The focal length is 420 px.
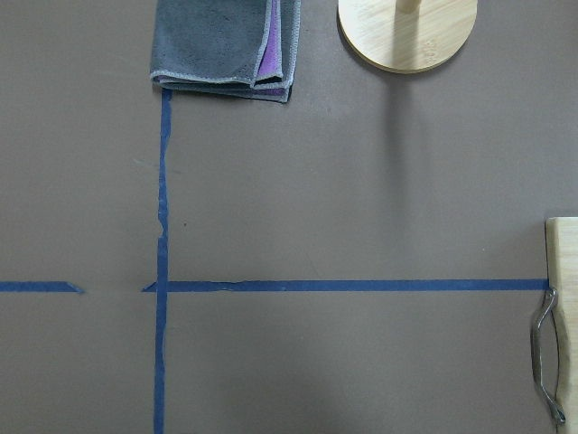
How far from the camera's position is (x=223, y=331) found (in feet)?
1.265

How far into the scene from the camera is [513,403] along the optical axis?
374mm

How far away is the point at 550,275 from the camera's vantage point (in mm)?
376

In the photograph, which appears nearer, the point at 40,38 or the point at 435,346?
the point at 435,346

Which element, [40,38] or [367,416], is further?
[40,38]

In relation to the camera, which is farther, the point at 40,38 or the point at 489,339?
the point at 40,38

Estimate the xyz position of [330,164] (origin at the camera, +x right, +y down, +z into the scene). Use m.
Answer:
(0.038, -0.049, 0.394)

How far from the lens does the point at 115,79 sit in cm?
40.5

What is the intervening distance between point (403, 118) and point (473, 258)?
145 mm

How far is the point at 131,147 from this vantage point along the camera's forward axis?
40.0 cm

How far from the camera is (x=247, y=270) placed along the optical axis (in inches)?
15.31

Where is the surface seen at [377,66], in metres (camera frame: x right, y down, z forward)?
(0.082, -0.140, 0.393)

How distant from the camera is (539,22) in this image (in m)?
0.397

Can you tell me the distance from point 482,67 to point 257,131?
22.2cm

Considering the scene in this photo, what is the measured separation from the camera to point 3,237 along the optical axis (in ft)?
1.304

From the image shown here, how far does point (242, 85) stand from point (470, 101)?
8.50 inches

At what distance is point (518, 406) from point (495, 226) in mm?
162

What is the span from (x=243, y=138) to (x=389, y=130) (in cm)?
13.9

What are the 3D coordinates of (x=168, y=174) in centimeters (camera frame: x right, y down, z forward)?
(-11.6, -3.9, 39.7)

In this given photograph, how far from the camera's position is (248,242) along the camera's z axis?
15.38 inches

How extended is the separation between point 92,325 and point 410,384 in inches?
11.71
